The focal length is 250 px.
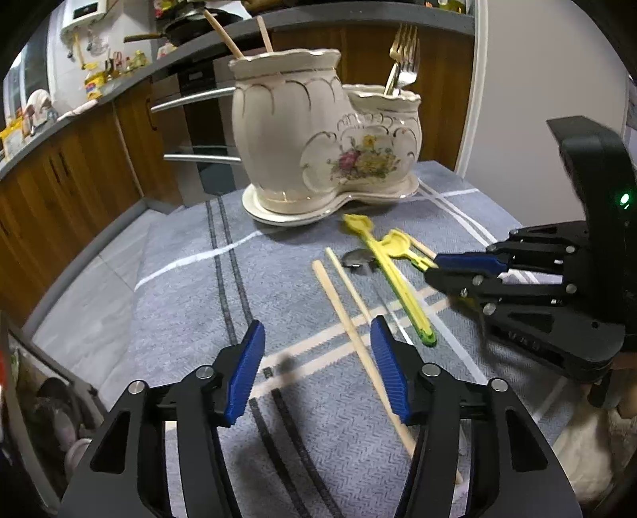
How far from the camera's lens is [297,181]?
0.180 meters

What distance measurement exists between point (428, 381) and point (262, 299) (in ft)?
0.421

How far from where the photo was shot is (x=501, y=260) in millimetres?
132

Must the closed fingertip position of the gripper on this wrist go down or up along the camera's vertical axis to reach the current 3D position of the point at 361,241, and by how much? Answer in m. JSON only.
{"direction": "up", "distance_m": 0.054}

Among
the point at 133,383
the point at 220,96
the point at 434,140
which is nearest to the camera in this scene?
the point at 133,383

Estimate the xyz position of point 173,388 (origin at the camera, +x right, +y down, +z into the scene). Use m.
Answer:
(-0.052, 0.045, 0.069)

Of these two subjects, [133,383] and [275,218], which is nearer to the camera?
[133,383]

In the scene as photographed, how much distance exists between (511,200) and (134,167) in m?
1.582

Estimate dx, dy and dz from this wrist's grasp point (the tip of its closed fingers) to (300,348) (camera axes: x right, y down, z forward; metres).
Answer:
(-0.011, 0.018, 0.015)

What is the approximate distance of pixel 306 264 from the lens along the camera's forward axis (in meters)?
0.195

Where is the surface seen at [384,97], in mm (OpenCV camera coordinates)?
(52, -131, 157)

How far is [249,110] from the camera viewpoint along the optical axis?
0.462 ft

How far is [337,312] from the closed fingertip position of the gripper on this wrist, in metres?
0.035

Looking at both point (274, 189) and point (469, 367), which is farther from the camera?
point (274, 189)

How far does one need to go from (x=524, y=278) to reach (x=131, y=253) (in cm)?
139.3

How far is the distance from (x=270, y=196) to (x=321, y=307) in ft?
0.334

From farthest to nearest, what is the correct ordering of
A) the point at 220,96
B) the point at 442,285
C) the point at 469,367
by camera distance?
the point at 220,96 → the point at 442,285 → the point at 469,367

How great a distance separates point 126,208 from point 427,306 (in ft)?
5.134

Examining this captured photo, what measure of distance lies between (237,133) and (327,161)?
0.239ft

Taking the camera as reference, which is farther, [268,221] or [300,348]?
[268,221]

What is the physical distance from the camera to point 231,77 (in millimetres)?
490

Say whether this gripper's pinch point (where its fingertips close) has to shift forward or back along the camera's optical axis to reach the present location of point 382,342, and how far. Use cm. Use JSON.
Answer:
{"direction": "back", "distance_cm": 3.0}

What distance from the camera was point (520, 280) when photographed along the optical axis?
17.3cm

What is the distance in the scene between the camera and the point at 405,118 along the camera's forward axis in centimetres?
17.2

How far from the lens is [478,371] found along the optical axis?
0.408 feet

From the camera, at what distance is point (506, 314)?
95 mm

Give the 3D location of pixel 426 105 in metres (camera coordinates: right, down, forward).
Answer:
(0.212, -0.309, 0.374)
